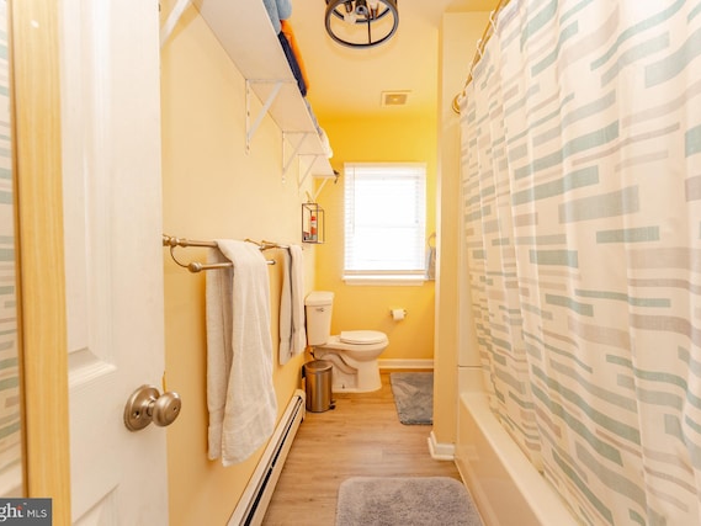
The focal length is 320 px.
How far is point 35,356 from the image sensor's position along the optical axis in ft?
1.24

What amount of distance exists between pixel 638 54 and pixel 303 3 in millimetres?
1744

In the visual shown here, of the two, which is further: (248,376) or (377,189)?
(377,189)

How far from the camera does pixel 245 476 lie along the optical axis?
1.34 metres

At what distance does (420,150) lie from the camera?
3116mm

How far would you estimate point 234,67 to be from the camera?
1.25 m

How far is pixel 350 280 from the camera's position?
3.18 meters

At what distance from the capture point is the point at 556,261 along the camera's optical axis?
2.57ft

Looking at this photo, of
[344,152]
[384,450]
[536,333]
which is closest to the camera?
[536,333]

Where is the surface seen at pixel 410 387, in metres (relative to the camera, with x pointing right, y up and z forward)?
(0.53, -1.07, 2.72)

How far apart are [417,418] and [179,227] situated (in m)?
2.00

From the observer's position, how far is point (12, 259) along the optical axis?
38 cm

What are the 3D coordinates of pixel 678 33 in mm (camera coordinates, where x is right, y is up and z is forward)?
(522, 364, 488)

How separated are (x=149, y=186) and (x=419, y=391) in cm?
258

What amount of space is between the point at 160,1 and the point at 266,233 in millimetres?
988

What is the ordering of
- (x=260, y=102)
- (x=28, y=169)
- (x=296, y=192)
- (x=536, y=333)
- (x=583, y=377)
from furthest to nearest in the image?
(x=296, y=192) → (x=260, y=102) → (x=536, y=333) → (x=583, y=377) → (x=28, y=169)

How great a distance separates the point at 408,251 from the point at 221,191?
90.4 inches

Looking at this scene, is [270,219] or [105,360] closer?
[105,360]

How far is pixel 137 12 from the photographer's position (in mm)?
530

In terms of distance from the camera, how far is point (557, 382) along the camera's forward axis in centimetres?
80

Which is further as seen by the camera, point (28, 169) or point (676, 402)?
point (676, 402)

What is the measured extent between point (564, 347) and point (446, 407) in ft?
3.93

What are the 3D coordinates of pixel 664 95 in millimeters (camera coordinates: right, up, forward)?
(517, 276, 506)
